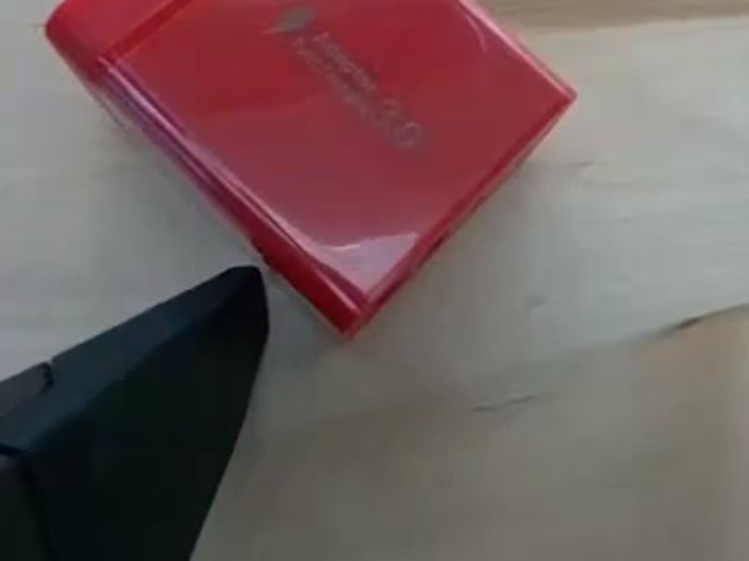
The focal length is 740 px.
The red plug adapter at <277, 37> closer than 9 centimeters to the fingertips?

Yes

